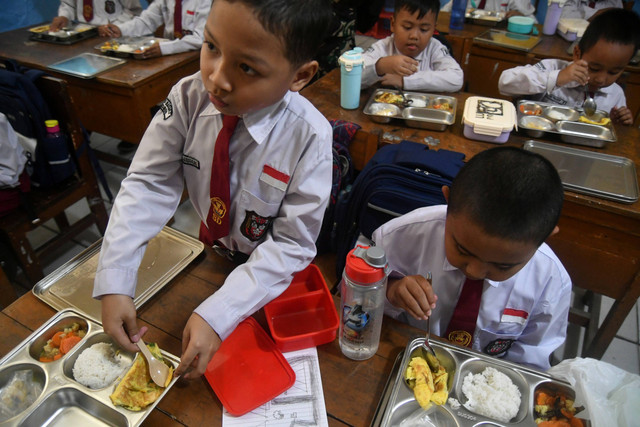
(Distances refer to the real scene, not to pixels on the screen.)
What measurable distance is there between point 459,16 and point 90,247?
11.0 feet

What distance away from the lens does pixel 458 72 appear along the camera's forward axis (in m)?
2.21

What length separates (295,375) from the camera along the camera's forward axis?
868mm

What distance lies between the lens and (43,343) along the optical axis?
0.92 metres

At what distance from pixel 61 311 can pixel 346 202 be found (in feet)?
3.16

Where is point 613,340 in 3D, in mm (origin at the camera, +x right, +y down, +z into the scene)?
(1505, 651, 2023)

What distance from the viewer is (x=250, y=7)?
2.36ft

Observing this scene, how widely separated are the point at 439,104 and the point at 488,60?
4.92 ft

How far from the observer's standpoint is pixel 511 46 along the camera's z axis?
2951 mm

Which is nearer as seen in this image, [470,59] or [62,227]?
[62,227]

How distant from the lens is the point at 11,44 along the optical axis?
10.0 feet

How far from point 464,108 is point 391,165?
32.6 inches

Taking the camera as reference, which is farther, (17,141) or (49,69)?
(49,69)

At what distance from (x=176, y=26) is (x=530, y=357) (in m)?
3.52

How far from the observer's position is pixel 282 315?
39.9 inches

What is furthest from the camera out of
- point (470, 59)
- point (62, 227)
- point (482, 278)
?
point (470, 59)

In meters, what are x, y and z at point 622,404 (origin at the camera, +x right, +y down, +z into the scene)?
(0.62, 0.39, 0.81)

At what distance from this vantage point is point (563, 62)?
91.4 inches

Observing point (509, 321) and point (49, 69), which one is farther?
point (49, 69)

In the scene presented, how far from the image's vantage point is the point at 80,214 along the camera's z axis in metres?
2.75

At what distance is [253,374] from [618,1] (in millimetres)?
4696

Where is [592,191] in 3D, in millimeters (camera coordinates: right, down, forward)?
(1003, -81, 1452)

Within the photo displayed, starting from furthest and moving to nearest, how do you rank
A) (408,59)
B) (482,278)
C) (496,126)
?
1. (408,59)
2. (496,126)
3. (482,278)
